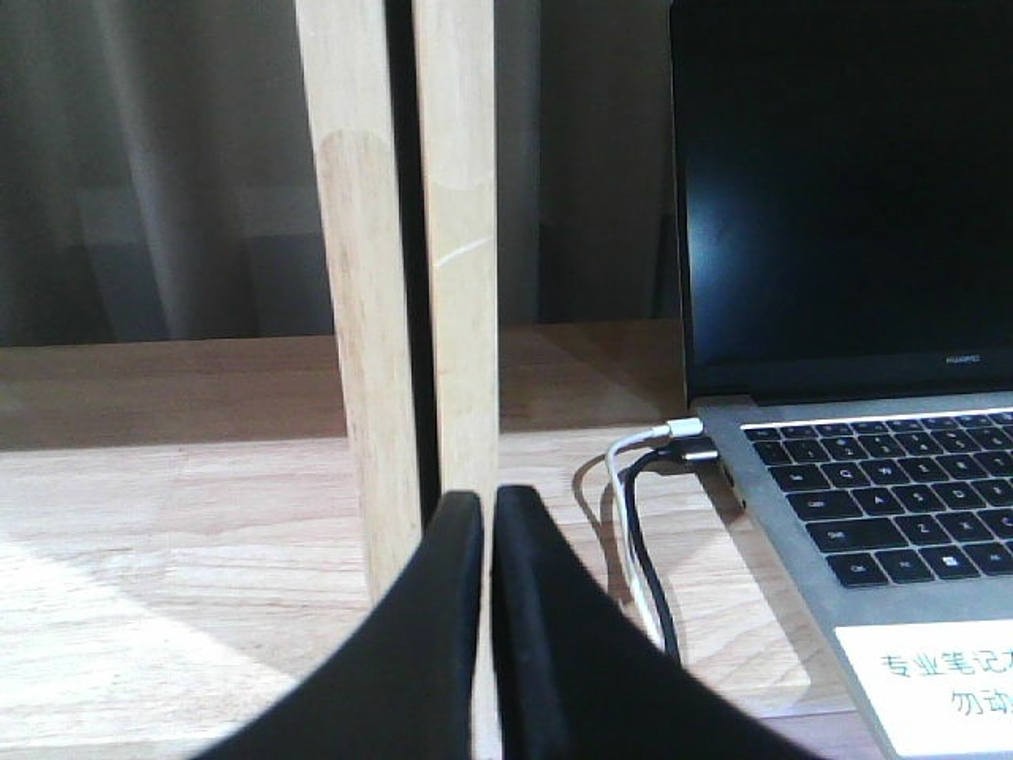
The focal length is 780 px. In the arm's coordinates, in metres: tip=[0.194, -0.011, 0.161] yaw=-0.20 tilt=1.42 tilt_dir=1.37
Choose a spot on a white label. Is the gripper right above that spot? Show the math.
White label: at (937, 680)
Going straight down, the gripper lands: below the picture
Error right in the picture ≈ 0.153 m
Error up in the picture ≈ 0.083 m
Picture right, in the arm's axes = (cos(yaw), sin(yaw)) = (cos(-0.20), sin(-0.20)) = (0.980, -0.199)
Picture up, in the arm's axes = (-sin(yaw), cos(yaw)) = (0.199, 0.980)
Move = error right × picture right + error up × picture up = 0.153 × (0.980, -0.199) + 0.083 × (0.199, 0.980) = (0.166, 0.051) m
Target = tip + move = (0.194, -0.011) + (0.166, 0.051) = (0.360, 0.040) m
Distance to move = √(0.166² + 0.051²) = 0.174 m
Lined up (within 0.02 m)? 0.174 ≥ 0.02, so no
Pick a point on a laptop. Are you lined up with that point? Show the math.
Laptop: at (846, 125)
Going straight down, the gripper lands: below the picture
Error right in the picture ≈ 0.192 m
Error up in the picture ≈ 0.325 m
Picture right, in the arm's axes = (cos(yaw), sin(yaw)) = (cos(-0.20), sin(-0.20)) = (0.980, -0.199)
Picture up, in the arm's axes = (-sin(yaw), cos(yaw)) = (0.199, 0.980)
Move = error right × picture right + error up × picture up = 0.192 × (0.980, -0.199) + 0.325 × (0.199, 0.980) = (0.253, 0.280) m
Target = tip + move = (0.194, -0.011) + (0.253, 0.280) = (0.447, 0.269) m
Distance to move = √(0.253² + 0.280²) = 0.377 m
Lined up (within 0.02 m)? 0.377 ≥ 0.02, so no
